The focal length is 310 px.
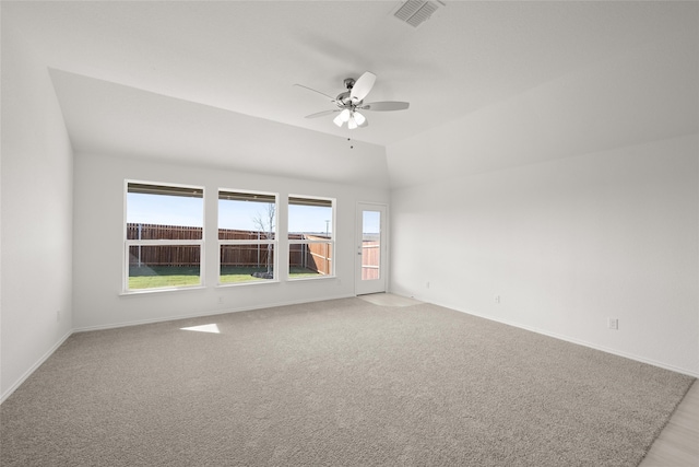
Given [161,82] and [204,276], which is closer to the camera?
[161,82]

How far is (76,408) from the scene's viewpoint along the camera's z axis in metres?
2.25

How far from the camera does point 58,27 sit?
2.31 m

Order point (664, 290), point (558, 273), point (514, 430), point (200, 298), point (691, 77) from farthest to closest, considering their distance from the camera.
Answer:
1. point (200, 298)
2. point (558, 273)
3. point (664, 290)
4. point (691, 77)
5. point (514, 430)

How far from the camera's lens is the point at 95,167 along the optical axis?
159 inches

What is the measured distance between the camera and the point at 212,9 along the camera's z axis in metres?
2.09

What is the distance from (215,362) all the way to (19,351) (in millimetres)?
1525

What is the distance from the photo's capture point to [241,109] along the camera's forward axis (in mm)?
3762

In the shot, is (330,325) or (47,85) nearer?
(47,85)

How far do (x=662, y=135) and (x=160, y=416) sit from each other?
5.24 m

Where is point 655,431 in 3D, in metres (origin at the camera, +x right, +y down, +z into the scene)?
(2.08, 1.34, 2.07)

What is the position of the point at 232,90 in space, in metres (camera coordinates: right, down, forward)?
(-1.24, -1.51, 3.23)

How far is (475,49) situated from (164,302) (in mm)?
4920

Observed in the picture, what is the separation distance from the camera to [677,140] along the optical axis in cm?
313

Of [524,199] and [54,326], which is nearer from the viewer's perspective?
[54,326]

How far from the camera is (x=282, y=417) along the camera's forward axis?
2.18 metres

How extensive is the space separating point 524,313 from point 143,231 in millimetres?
5626

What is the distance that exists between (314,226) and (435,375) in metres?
3.78

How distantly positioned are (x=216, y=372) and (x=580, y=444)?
286 centimetres

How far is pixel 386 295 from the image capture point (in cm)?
641

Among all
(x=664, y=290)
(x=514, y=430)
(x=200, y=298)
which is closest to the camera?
(x=514, y=430)

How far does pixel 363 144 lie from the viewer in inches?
204

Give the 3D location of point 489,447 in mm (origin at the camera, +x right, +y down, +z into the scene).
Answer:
(869, 1326, 1894)
